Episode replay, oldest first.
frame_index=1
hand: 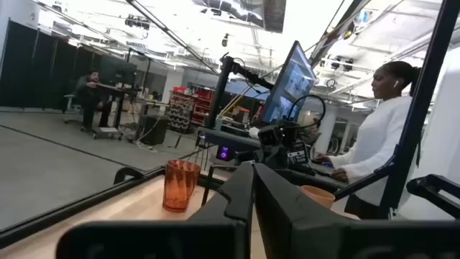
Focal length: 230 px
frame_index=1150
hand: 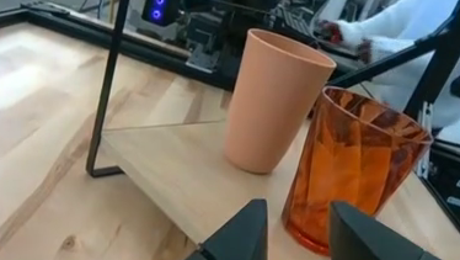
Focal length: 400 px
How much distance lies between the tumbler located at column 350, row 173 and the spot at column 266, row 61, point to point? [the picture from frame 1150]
13 centimeters
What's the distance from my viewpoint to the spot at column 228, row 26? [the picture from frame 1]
Looks like 525 centimeters.
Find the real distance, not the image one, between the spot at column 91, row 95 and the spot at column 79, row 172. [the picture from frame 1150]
Around 18 centimeters, point to point.
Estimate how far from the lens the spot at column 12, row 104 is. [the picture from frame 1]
387 centimeters.
